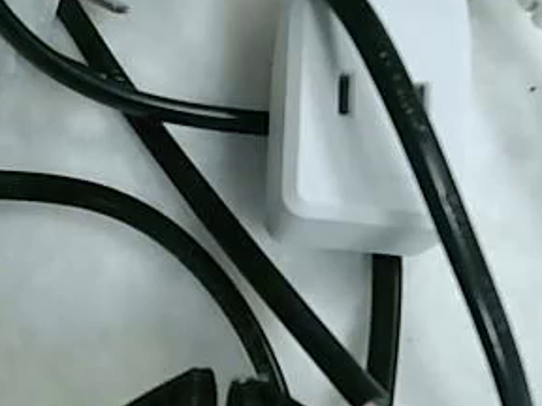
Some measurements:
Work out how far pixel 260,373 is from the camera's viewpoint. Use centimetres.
14.1 centimetres.
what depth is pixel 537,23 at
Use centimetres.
15.1 centimetres.
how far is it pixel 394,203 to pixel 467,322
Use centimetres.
3.0 centimetres.
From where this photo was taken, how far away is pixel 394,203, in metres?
0.130 metres.
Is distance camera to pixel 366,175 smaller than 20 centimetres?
Yes.
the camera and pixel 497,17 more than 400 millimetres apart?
No.
